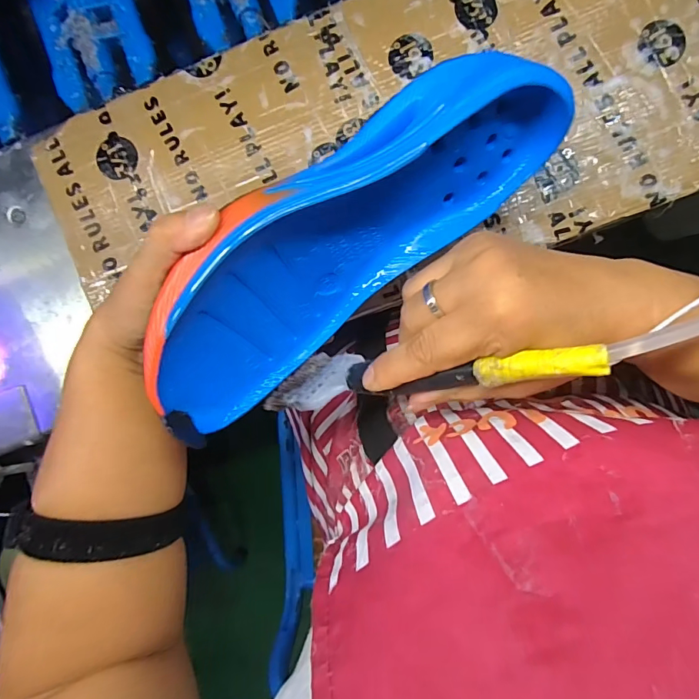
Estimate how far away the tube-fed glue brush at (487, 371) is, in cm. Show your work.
Edges: (269, 395), (609, 354)
Actual size across the line of sight ≈ 16.6 cm
Apparent size = sqrt((609 - 269)^2 + (395 - 354)^2) = 342 px
Focal length ≈ 430 px
Distance = focal length * actual size / apparent size = 430 * 16.6 / 342 = 20.9 cm
